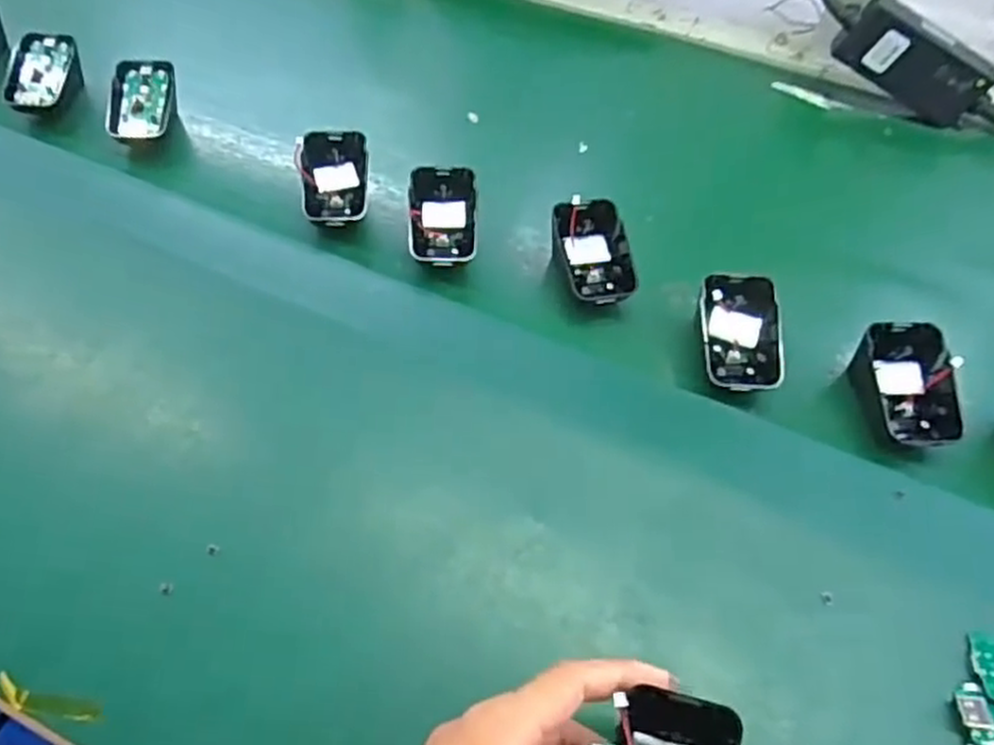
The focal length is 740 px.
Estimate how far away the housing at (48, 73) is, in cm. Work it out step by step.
Opposite edges: (42, 33), (42, 113)
Physical span: about 6.3 cm
Apparent span = 113 - 33 = 80 px
Depth = focal length * physical span / apparent span = 740 * 6.3 / 80 = 58.3 cm
